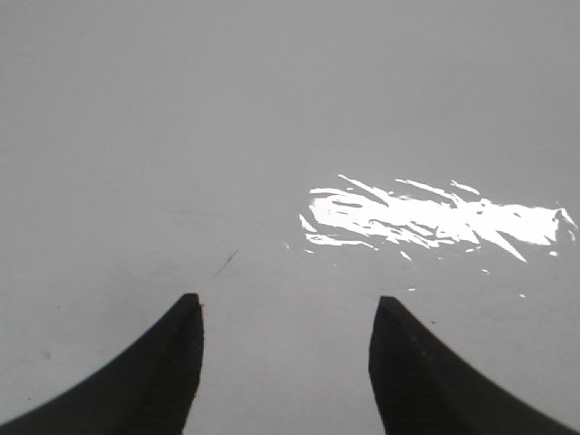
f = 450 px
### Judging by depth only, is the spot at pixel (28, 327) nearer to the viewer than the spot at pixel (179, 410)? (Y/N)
N

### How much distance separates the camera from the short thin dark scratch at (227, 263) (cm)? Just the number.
22.7

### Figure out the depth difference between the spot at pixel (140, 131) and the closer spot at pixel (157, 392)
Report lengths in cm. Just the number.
17.9

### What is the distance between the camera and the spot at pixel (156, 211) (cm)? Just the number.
23.7

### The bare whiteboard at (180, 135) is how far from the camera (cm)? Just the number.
25.4

